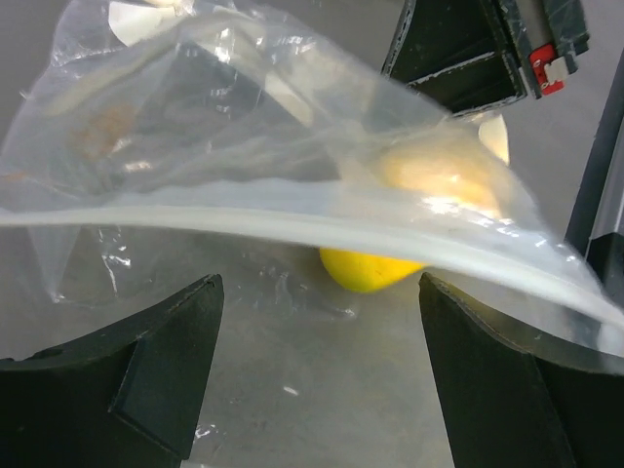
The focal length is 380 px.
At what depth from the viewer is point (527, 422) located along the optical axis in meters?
0.07

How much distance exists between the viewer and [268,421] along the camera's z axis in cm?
17.4

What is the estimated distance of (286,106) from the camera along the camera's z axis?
222 mm

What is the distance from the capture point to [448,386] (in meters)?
0.12

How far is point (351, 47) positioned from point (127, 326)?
232mm

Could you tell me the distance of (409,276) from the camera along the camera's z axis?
0.22m

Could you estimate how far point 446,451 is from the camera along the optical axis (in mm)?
199

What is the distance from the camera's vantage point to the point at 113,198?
0.582ft

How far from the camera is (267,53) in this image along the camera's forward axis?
0.749ft

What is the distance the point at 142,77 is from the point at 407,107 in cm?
13.9

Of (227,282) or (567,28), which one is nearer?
(567,28)

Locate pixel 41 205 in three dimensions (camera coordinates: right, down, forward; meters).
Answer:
(-0.122, -0.013, 0.167)

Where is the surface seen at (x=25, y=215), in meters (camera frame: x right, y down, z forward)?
(-0.125, -0.008, 0.162)

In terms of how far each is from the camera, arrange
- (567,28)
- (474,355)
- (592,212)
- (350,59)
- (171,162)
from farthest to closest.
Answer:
(592,212) → (350,59) → (171,162) → (567,28) → (474,355)

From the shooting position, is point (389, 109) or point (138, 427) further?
point (389, 109)

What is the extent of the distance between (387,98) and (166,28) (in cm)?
13.0

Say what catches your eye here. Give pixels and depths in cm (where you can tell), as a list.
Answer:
- yellow fruit (373, 269): 17.6 cm
- zip strip (292, 210)

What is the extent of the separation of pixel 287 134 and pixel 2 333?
0.16m
